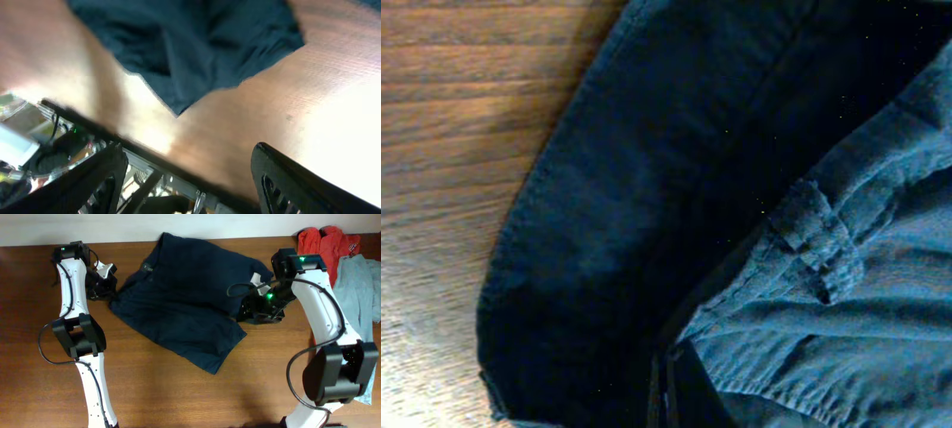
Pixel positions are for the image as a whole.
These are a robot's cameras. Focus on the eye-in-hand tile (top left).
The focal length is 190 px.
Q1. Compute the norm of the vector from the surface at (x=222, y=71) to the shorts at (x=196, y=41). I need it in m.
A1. 0.047 metres

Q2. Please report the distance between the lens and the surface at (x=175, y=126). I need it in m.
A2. 0.346 metres

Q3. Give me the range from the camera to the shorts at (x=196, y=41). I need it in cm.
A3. 22.5 centimetres

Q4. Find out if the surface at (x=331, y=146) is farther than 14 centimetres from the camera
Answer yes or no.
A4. Yes

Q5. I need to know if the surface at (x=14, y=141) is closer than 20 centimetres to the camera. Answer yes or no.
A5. No

